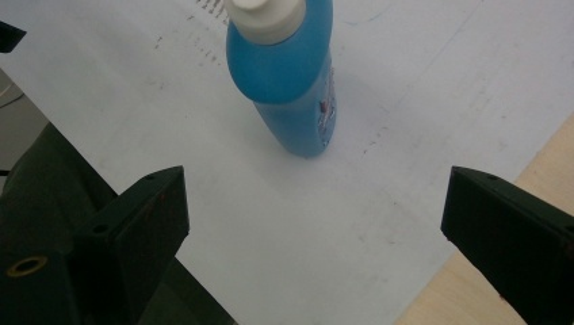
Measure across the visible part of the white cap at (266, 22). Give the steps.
Real size ≈ 2.8 cm
Opposite edges: (233, 22), (301, 22)
Size in pixels = 301 - 233 = 68 px
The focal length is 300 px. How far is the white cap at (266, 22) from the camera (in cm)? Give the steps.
Distance = focal length × real size / size in pixels = 300 × 2.8 / 68 = 12.4 cm
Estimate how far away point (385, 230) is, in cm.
27.1
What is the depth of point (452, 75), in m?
0.28
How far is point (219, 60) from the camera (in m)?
0.33
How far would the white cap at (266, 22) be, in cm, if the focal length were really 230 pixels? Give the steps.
Distance = focal length × real size / size in pixels = 230 × 2.8 / 68 = 9.5 cm
